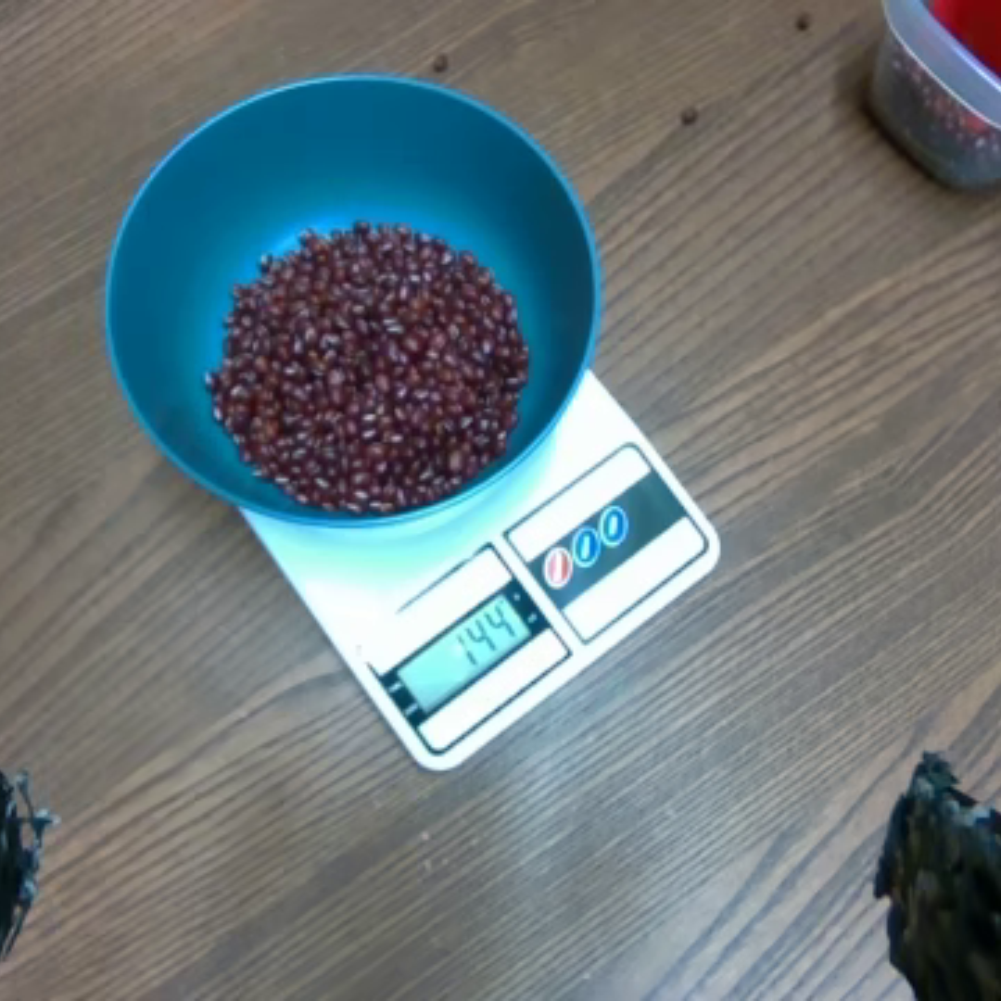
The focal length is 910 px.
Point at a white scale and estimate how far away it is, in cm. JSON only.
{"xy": [471, 601], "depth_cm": 35.9}
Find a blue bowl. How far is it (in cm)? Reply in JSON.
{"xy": [335, 151], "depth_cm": 34.8}
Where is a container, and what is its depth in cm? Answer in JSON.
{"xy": [977, 129], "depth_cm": 38.0}
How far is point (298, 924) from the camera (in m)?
0.345
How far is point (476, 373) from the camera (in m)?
0.347
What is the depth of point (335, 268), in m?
0.363
